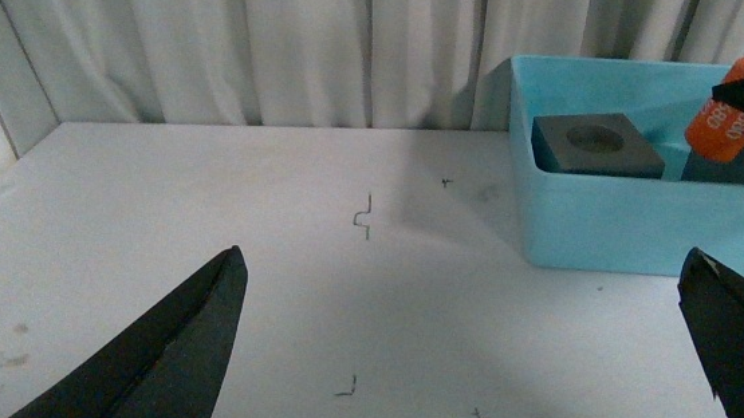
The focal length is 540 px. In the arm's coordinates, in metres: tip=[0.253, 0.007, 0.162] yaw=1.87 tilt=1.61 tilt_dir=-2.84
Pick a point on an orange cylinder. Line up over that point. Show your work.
Orange cylinder: pixel (724, 125)
Going straight down, the gripper lands: below the picture
Error right in the picture ≈ 0.266 m
Error up in the picture ≈ 0.324 m
Picture right, in the arm's axes = (cos(yaw), sin(yaw)) = (cos(1.87), sin(1.87)) = (-0.295, 0.956)
Picture up, in the arm's axes = (-sin(yaw), cos(yaw)) = (-0.956, -0.295)
Move = error right * picture right + error up * picture up = 0.266 * (-0.295, 0.956) + 0.324 * (-0.956, -0.295) = (-0.388, 0.159) m
New position = tip + move = (0.253, 0.007) + (-0.388, 0.159) = (-0.135, 0.166) m
Distance to move = sqrt((-0.388)^2 + 0.159^2) = 0.419 m
Already lined up (within 0.02 m)? 0.419 >= 0.02, so no
